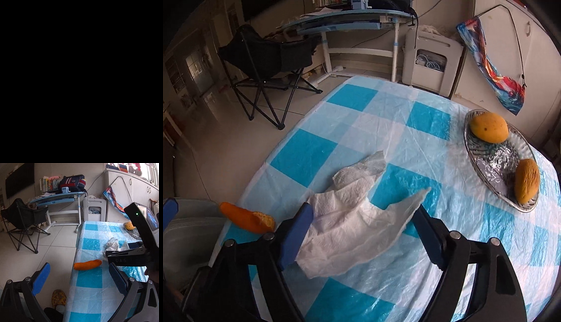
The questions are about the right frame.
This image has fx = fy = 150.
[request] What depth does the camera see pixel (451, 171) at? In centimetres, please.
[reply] 13.2
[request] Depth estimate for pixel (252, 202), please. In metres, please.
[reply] 0.119
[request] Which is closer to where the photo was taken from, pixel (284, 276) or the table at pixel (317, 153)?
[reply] pixel (284, 276)
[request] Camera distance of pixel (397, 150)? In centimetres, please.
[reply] 14.8
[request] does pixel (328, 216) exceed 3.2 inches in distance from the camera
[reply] yes
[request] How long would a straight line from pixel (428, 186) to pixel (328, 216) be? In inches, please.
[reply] 3.5
